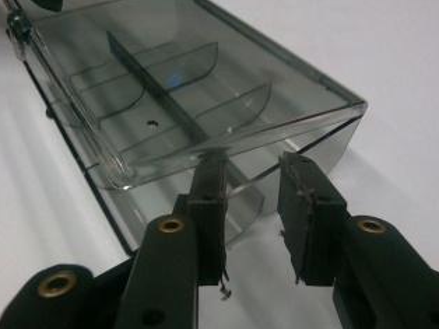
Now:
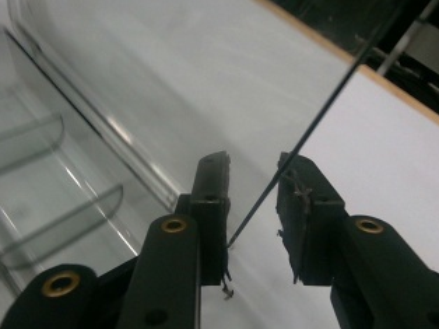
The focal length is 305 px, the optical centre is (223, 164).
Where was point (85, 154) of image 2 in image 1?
[232, 73]
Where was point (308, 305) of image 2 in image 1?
out of view
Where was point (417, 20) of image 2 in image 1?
out of view
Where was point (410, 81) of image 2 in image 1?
out of view
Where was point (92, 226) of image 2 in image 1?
[244, 119]
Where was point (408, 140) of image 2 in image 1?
out of view
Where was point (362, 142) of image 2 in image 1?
out of view
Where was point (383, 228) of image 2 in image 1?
on the gripper
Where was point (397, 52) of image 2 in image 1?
out of view
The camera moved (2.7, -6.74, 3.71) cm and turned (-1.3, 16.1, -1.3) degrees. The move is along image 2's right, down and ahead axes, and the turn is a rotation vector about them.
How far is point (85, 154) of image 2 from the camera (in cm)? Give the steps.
Match in image 1: (232, 73)
Lens distortion: small
With the camera's turn undone = (232, 73) rotated by (1.3, -16.1, 1.3) degrees = (147, 62)
Parallax in y = 62 − 154 = -92 px
Pixels from centre = 62 − 164 = -102 px
Depth = (focal length × move down − pixels from centre × move ahead) / parallax = (305 × (-6.74) − (-102) × 3.71) / (-92) = (-2055.7 − (-378.42)) / (-92) = -1677.28 / (-92) = 18.2 cm
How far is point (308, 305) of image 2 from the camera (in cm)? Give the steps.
Match in image 1: out of view, so can't triangulate
Depth ≈ 16.6 cm
